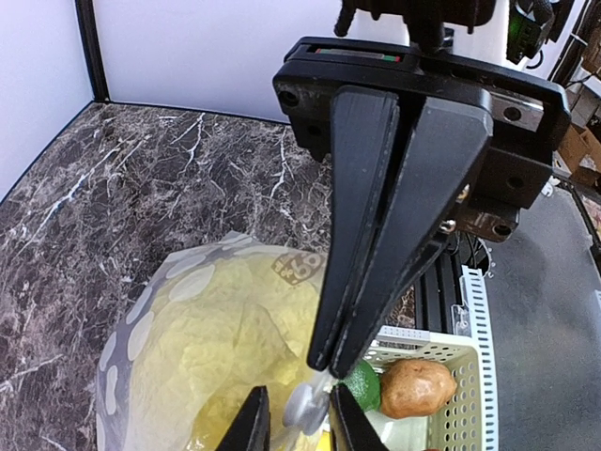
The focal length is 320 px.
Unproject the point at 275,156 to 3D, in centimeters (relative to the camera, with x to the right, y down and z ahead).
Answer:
(-2.9, -12.3, 55.6)

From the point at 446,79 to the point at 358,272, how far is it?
62mm

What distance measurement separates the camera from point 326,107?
10.2 cm

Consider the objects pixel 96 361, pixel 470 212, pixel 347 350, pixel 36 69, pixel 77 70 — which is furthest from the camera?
pixel 77 70

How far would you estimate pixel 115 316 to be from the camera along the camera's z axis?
1.125 feet

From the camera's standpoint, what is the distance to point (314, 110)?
0.349 feet

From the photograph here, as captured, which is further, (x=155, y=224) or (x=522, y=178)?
(x=155, y=224)

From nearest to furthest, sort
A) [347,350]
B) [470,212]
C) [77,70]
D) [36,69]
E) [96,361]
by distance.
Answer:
[347,350]
[470,212]
[96,361]
[36,69]
[77,70]

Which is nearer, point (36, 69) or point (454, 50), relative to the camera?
point (454, 50)

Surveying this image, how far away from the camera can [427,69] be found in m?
0.087

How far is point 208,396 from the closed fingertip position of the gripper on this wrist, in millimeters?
36

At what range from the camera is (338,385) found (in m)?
0.087

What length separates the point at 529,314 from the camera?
0.408 m

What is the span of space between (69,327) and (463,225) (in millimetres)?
422

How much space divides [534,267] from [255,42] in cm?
67.9

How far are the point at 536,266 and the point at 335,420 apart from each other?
0.586 meters

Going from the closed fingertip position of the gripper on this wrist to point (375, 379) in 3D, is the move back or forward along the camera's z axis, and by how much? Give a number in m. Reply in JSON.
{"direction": "forward", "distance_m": 0.198}

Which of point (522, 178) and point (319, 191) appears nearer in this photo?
point (522, 178)

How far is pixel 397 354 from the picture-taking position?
315 millimetres

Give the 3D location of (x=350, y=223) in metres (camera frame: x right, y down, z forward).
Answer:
(0.015, -0.001, 0.080)

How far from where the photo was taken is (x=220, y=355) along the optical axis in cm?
11.5

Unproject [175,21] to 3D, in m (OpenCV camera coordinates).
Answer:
(-0.239, -0.419, 0.535)

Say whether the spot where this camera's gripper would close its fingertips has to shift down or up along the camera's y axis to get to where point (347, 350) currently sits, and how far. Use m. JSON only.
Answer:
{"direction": "up", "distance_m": 0.023}

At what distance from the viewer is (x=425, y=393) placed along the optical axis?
0.277 m

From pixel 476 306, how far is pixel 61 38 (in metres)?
0.922

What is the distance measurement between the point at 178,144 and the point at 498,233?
54.6 centimetres

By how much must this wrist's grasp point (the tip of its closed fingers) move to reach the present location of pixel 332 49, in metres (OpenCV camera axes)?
(0.011, -0.115, 0.006)
